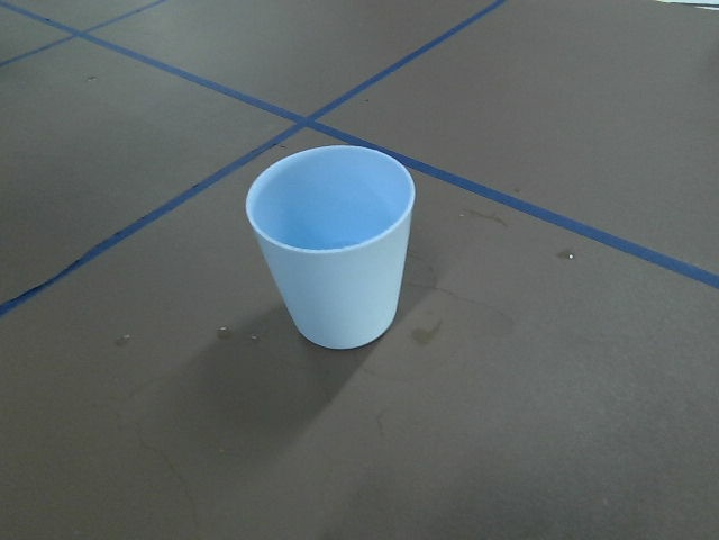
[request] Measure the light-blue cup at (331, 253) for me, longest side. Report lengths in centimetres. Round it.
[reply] 10 cm
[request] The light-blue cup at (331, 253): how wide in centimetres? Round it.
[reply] 7 cm
